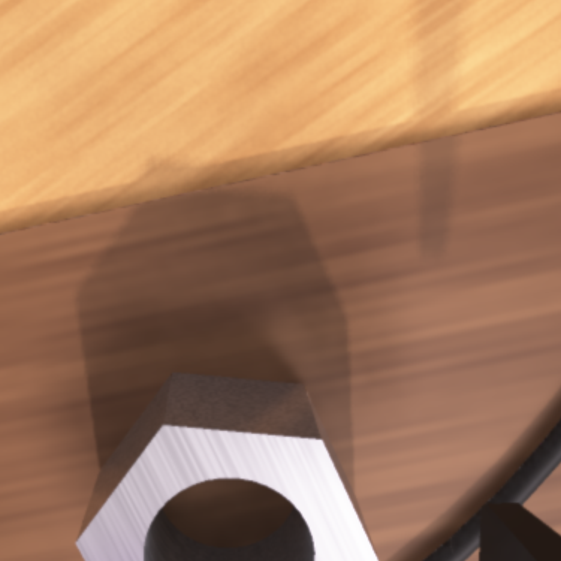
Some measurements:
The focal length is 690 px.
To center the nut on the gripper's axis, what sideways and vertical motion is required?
Left by 0.0 cm, then up by 1.2 cm
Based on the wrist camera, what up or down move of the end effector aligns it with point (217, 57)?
Up by 6.7 cm
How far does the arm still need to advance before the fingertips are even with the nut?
0.6 cm
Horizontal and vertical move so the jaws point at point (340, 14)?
Right by 2.0 cm, then up by 7.4 cm
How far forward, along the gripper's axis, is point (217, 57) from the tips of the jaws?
2.7 cm
